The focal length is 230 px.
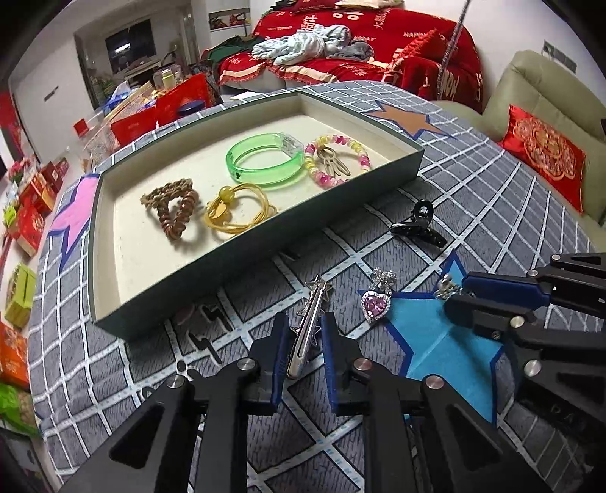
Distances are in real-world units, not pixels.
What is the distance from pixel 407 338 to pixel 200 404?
0.370 ft

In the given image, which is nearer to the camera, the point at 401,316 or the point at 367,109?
the point at 401,316

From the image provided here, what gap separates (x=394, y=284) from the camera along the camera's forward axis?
14.3 centimetres

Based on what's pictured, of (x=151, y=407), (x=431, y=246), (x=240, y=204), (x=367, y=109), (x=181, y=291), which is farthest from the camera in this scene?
(x=367, y=109)

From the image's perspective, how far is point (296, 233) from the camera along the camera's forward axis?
0.504 feet

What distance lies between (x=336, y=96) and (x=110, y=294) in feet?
1.47

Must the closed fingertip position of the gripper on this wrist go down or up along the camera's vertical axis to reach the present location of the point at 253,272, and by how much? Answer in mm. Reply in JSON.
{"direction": "up", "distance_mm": 26}

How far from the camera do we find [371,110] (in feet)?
1.02

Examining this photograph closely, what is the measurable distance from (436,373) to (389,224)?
11.2 centimetres

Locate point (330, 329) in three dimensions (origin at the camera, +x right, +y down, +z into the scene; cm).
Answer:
(1.1, 3.2, 10.4)

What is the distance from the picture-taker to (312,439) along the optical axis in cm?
9.3

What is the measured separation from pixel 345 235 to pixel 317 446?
13.5 cm

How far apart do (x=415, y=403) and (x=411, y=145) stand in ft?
0.70

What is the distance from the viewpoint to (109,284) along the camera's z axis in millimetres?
130

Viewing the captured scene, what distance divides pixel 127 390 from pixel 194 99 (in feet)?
2.68

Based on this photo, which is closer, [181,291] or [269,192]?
[181,291]

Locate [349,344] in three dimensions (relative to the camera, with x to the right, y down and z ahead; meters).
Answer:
(0.018, 0.036, 0.093)

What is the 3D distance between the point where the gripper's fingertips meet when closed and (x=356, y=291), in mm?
36

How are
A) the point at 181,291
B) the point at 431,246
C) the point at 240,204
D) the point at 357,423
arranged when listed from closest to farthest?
the point at 357,423
the point at 181,291
the point at 431,246
the point at 240,204

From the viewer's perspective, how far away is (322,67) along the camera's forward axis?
3.181 ft

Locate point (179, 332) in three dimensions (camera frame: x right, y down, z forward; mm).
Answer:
(-78, 45, 124)

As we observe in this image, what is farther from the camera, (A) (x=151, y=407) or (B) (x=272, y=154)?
(B) (x=272, y=154)

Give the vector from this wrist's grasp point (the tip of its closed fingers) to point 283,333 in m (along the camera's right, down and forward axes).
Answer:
(-0.010, -0.001, -0.030)

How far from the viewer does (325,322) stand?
0.11m

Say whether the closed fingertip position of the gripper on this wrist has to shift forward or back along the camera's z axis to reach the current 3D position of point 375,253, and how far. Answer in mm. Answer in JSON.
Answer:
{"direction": "forward", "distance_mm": 26}

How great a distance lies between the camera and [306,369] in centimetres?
11.5

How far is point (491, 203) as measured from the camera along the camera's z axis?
192 mm
